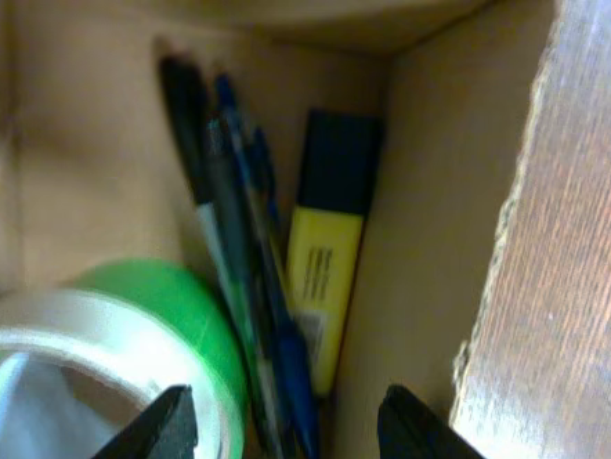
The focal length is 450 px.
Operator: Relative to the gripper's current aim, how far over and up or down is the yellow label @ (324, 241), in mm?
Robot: right: 11 mm and up: 1 mm
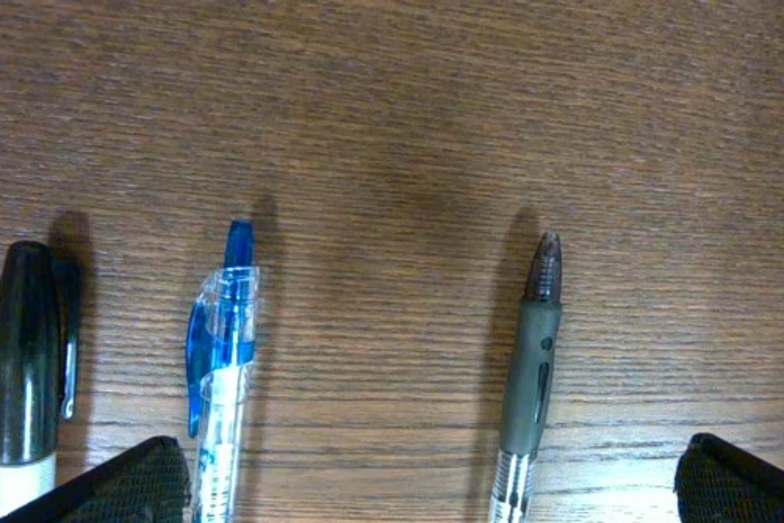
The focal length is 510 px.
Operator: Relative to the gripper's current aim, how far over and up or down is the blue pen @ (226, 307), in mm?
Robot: left: 48 mm and up: 16 mm
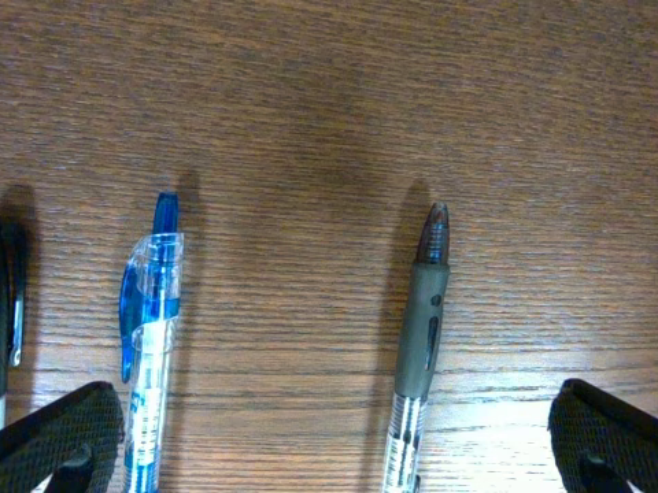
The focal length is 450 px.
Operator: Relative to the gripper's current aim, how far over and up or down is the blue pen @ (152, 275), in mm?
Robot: left: 49 mm and up: 14 mm
